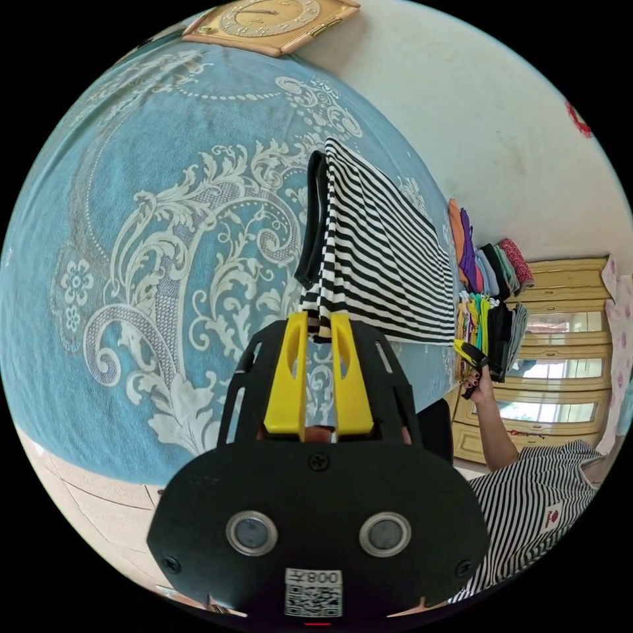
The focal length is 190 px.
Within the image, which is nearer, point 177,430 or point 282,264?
point 177,430

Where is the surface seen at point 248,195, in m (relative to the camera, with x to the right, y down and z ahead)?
(-0.140, -0.252, 0.307)

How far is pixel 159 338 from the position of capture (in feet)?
0.72

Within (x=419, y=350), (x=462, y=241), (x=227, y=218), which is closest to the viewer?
(x=227, y=218)

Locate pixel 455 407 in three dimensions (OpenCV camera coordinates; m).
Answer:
(2.498, 1.574, 2.545)

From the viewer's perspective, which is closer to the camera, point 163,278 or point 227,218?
point 163,278

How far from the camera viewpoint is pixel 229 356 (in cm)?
28.7

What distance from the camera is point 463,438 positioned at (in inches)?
87.99

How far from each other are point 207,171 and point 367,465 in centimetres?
46.0

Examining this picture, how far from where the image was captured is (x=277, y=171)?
345mm

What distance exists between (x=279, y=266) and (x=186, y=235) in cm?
18.2

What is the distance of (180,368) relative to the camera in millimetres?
236

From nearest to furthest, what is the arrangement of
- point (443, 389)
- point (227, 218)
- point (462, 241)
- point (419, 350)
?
point (227, 218) → point (419, 350) → point (443, 389) → point (462, 241)

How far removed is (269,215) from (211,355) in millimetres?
289

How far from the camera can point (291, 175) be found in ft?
1.21

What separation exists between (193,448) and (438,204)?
194.0cm

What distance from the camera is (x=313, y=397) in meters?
0.35

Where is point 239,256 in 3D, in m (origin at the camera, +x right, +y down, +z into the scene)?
(-0.141, -0.114, 0.301)

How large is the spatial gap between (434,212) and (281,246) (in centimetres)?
131.8

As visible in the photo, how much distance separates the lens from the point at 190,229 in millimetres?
246

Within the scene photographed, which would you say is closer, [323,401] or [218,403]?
[218,403]

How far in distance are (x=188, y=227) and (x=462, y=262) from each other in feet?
6.29

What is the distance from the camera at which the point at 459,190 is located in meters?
1.23
